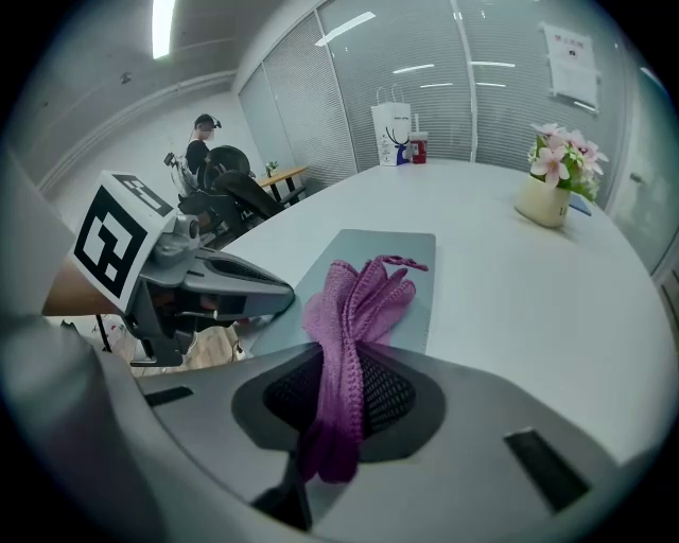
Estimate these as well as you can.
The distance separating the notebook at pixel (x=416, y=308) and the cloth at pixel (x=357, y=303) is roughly seven centimetres.
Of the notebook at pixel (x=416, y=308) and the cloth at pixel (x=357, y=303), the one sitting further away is the notebook.
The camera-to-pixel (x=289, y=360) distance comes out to eight centimetres.
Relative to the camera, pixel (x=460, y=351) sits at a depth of ten centimetres.
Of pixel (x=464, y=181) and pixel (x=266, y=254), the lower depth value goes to pixel (x=266, y=254).
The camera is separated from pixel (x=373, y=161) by one hundred forty-three centimetres.
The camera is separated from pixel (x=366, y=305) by eleven centimetres.
